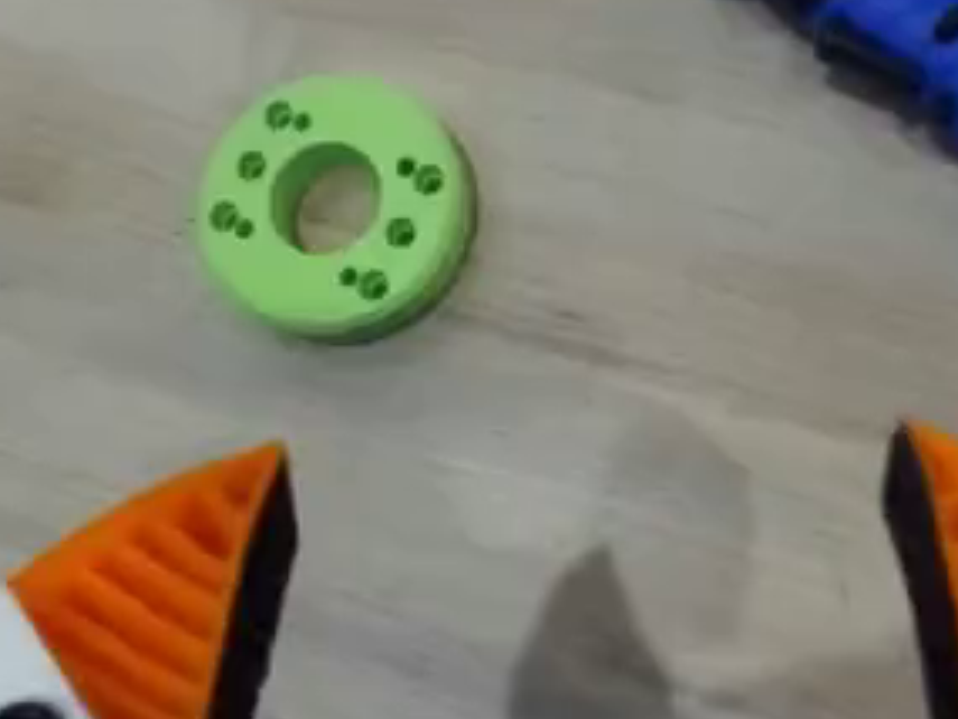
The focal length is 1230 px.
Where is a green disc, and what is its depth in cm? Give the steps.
Location: (324, 122)
Endpoints: (244, 303), (432, 115)
Size in pixels = √((432 - 244)² + (303 - 115)²) = 266 px
True size ≈ 8.7 cm
Distance from the camera = focal length × true size / size in pixels = 1230 × 8.7 / 266 = 40.2 cm
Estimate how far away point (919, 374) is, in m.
0.383
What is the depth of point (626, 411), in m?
0.394
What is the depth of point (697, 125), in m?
0.409
